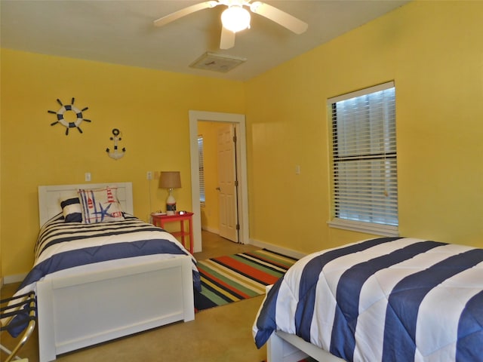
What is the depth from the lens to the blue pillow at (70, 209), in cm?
347.9
